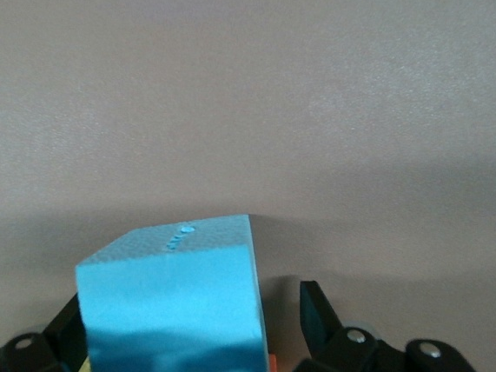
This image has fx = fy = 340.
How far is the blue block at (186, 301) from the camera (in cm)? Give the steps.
Real span ≈ 5.3 cm
Edges: (82, 316), (258, 292)
Span in pixels = √((258 - 82)² + (316 - 292)²) = 178 px
Depth = focal length · real span / span in pixels = 340 · 5.3 / 178 = 10.1 cm
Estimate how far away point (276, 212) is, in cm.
16.2
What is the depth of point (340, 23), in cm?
15.9
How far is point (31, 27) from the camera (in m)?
0.172
